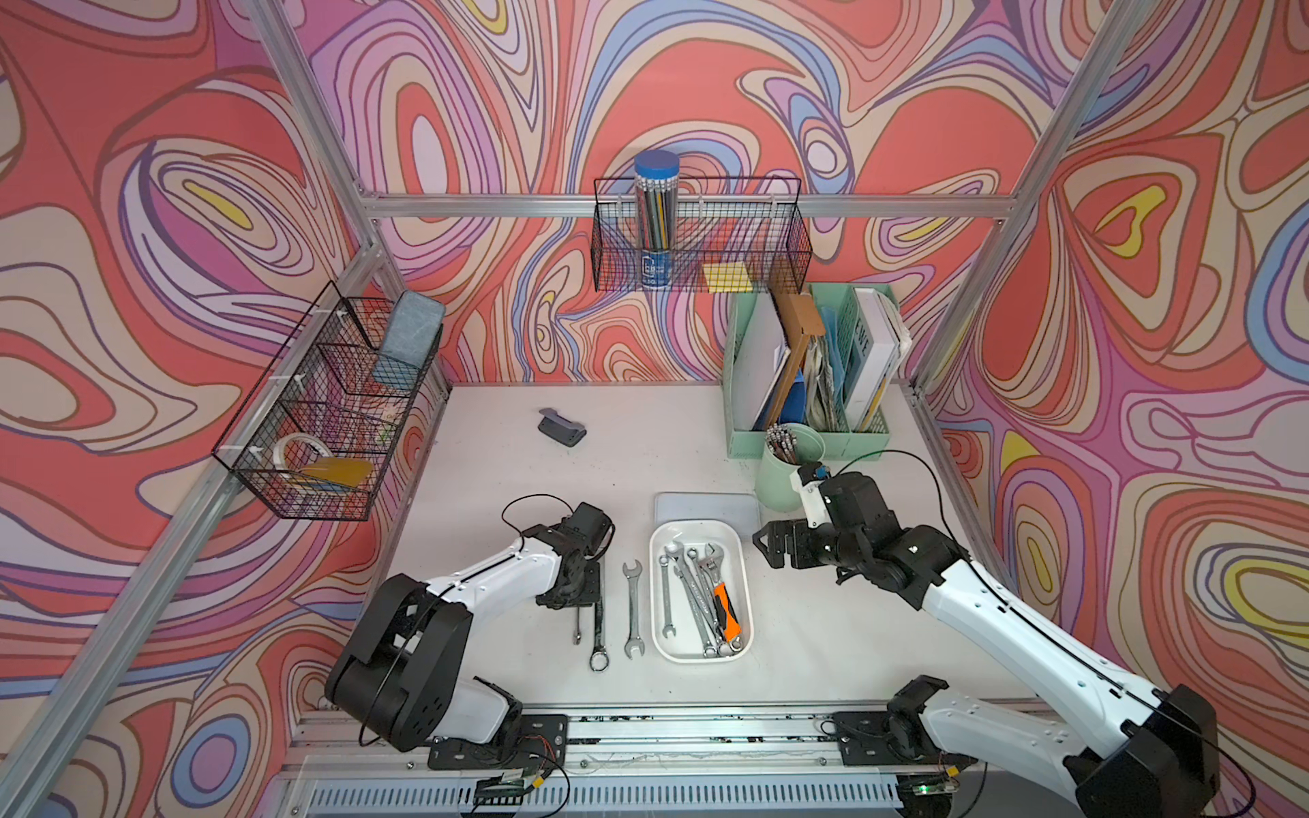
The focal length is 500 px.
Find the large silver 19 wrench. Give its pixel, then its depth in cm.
(675, 551), 93.6 cm
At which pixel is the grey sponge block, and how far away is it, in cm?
(416, 321), 82.3 cm
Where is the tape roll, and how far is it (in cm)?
(278, 453), 66.8 cm
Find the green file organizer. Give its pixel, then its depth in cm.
(831, 356), 94.5 cm
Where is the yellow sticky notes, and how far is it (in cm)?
(733, 275), 92.7 cm
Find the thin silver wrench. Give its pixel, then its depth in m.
(663, 559), 0.930 m
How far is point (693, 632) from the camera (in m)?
0.853
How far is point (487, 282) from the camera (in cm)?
104.8
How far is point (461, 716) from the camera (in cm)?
55.3
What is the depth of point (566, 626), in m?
0.872
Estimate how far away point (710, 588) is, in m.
0.890
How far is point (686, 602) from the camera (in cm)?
88.3
